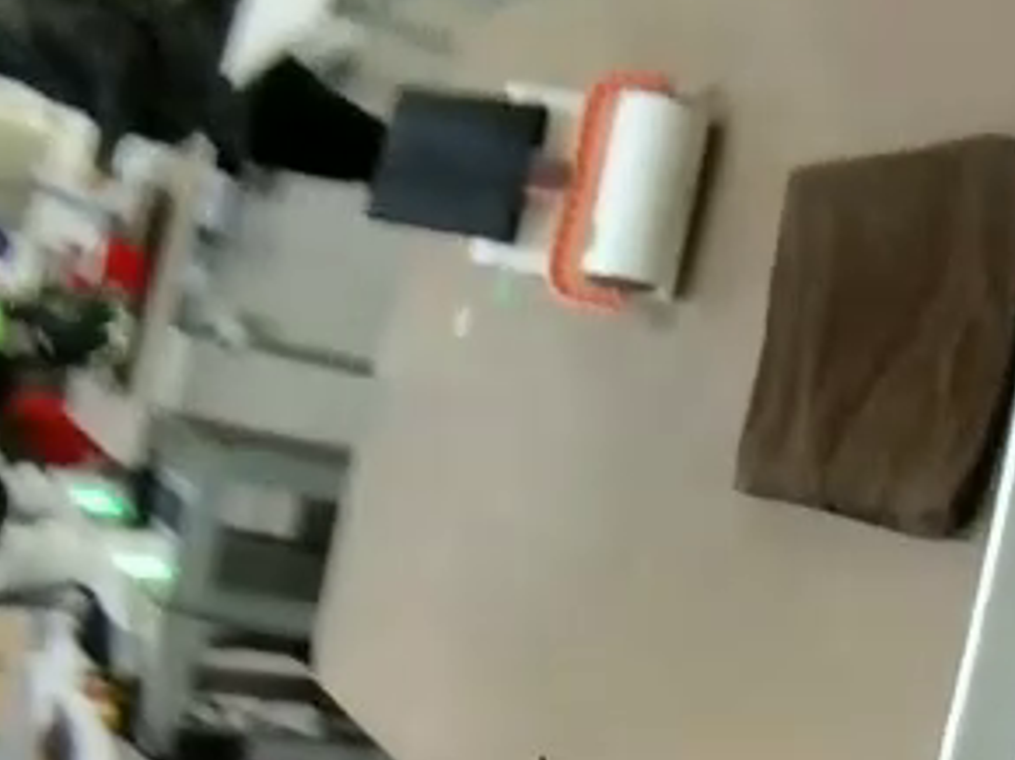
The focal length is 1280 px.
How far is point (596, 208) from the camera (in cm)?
65.8
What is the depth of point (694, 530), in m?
0.634
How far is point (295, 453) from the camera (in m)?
2.516
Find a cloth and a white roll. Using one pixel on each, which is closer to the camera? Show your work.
Cloth: pixel (904, 253), depth ≈ 52.8 cm
White roll: pixel (656, 141), depth ≈ 66.6 cm
Compare the depths: 52.8 < 66.6
Closer: cloth
